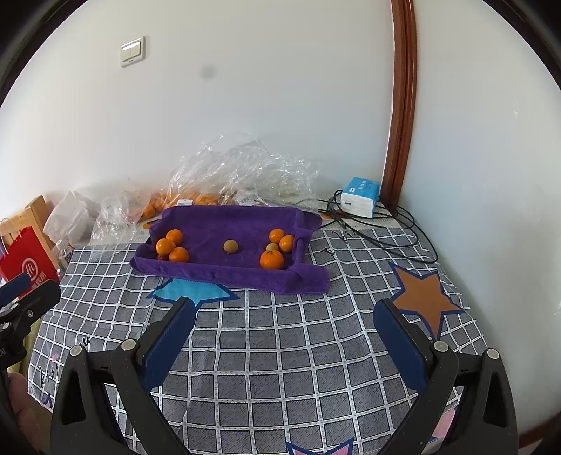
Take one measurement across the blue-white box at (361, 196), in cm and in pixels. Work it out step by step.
True span ≈ 8.9 cm
Edge pixels: (342, 191), (376, 201)
Apparent span = √((376 − 342)² + (201 − 191)²) = 35 px
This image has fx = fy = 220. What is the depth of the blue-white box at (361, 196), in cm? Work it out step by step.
Distance from the camera = focal length × true span ÷ apparent span = 220 × 8.9 ÷ 35 = 55.9 cm
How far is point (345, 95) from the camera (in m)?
0.501
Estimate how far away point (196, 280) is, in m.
0.361
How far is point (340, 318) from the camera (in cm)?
30.5
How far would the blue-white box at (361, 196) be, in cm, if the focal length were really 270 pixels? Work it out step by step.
Distance from the camera = focal length × true span ÷ apparent span = 270 × 8.9 ÷ 35 = 68.7 cm
